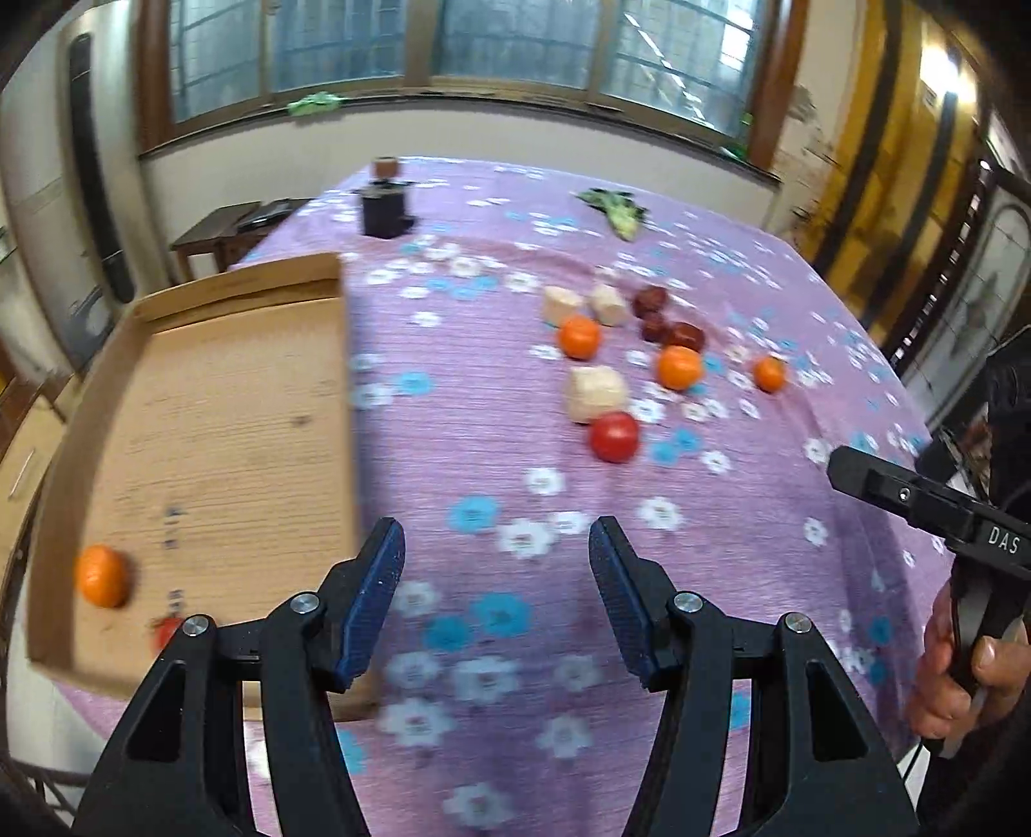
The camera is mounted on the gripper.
Q: The cardboard tray at (205, 457) stays put; if you carried the tomato at (613, 434) there, would you move it right or left across the image?
A: Left
Q: Is the tomato at (613, 434) too wide to grasp if the fingers open to 70 millimetres? (Y/N)
A: N
Q: Is the cardboard tray at (205, 457) positioned on the right or on the left of the purple flowered cloth at (513, 722), as seen in the image?
A: Left
Q: Benchmarked against the purple flowered cloth at (513, 722), is the tomato at (613, 434) farther or closer from the viewer's standpoint?
A: Farther
Q: The cardboard tray at (205, 457) remains still. In the picture, must the purple flowered cloth at (513, 722) travel down or up to get to it?
A: Up
Q: Which is it in the photo: is the purple flowered cloth at (513, 722) up or down from the tomato at (613, 434)?
A: Down
